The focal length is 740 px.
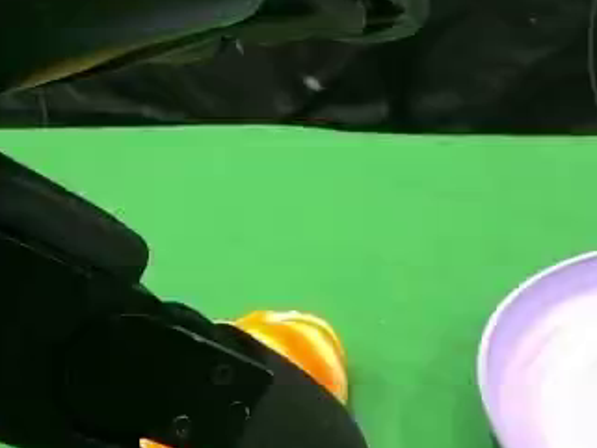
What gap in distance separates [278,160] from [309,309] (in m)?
0.19

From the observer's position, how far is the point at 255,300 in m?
0.37

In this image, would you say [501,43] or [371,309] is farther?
[501,43]

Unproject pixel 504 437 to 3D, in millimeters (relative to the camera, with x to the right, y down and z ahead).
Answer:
(67, 69, 239)

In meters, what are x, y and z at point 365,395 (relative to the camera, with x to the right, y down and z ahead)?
(0.027, 0.069, 0.296)

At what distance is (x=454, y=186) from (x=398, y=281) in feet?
0.37

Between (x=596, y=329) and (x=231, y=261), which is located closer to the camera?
(x=596, y=329)

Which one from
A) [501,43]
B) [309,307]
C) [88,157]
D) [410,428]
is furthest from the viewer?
[501,43]

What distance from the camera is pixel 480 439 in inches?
10.55

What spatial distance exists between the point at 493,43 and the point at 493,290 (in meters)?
0.62

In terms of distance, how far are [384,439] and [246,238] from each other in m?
0.18

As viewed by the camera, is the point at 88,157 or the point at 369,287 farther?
the point at 88,157

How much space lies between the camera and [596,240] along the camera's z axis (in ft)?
1.26

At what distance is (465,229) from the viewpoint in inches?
16.00

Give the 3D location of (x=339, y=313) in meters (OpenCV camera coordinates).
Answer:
(0.019, 0.042, 0.349)

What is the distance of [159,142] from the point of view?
22.89 inches

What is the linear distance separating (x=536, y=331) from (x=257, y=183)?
23.6cm

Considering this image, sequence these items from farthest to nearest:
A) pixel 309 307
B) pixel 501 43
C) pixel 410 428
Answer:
1. pixel 501 43
2. pixel 309 307
3. pixel 410 428

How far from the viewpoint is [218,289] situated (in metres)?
0.38

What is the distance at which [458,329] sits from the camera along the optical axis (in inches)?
12.90

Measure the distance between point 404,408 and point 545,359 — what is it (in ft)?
0.20

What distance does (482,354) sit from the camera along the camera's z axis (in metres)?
0.27

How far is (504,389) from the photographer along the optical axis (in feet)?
0.89
